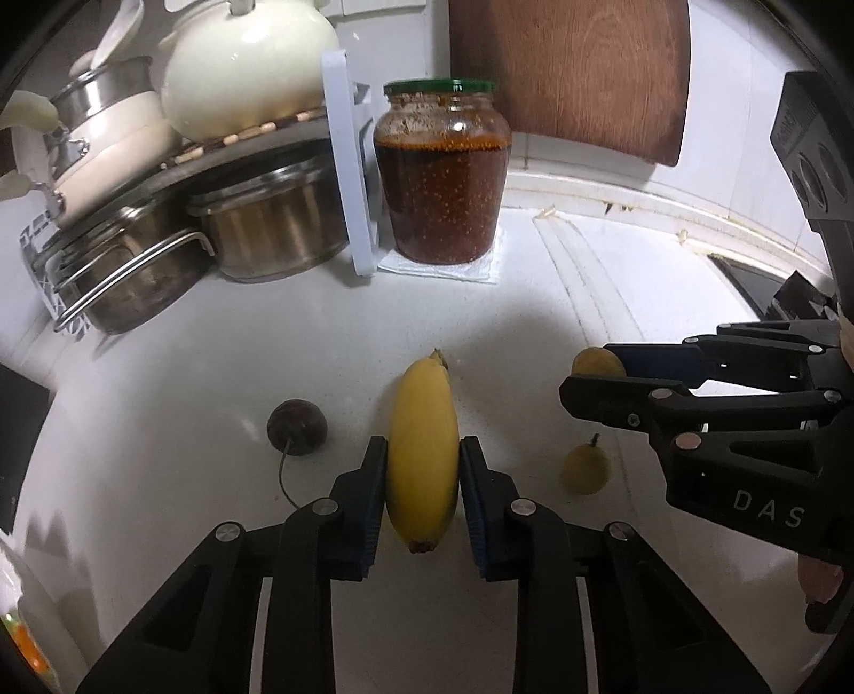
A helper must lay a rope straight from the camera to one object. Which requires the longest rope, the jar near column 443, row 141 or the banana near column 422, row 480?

The jar.

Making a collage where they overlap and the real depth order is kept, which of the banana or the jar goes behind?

The jar.

